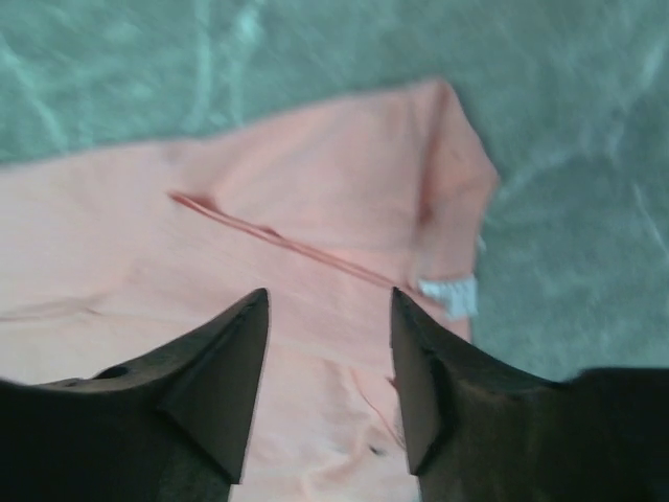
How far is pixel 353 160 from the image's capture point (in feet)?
0.80

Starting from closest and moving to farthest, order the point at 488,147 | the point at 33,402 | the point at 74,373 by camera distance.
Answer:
the point at 33,402, the point at 488,147, the point at 74,373

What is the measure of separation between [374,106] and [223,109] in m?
0.09

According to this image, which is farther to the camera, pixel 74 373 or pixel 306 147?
pixel 74 373

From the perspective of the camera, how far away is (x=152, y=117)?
9.86 inches

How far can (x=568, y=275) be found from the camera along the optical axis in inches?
9.69

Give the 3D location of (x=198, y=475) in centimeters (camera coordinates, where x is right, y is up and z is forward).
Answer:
(-2.8, -4.4, 7.8)

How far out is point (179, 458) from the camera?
0.07 m

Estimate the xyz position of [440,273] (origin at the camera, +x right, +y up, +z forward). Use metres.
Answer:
(0.060, -0.015, 0.253)

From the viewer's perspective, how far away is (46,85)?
0.25 m

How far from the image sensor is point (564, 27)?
218mm

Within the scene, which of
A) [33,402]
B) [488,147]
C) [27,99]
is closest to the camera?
[33,402]

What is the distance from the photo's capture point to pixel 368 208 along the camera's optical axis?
0.817 feet

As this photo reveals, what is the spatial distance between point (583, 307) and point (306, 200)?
7.16 inches

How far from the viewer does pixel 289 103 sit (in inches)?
9.48

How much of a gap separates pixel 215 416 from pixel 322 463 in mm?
235

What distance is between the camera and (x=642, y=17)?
214 mm

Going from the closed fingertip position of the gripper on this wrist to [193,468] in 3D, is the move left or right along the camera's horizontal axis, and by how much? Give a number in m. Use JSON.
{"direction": "left", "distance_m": 0.023}

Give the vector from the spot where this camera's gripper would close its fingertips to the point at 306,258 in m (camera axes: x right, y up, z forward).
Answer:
(-0.017, 0.012, 0.111)

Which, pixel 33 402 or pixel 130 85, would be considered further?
pixel 130 85

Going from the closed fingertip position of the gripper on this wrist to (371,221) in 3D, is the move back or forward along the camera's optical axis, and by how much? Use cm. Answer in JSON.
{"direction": "forward", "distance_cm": 10.1}

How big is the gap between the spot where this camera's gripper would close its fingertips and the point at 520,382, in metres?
0.09

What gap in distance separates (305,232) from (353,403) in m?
0.12

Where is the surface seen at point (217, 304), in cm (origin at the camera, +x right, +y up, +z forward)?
(-8.3, -3.7, 27.2)

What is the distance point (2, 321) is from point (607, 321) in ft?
1.34

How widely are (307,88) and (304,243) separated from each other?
92mm

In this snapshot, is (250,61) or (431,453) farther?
(250,61)
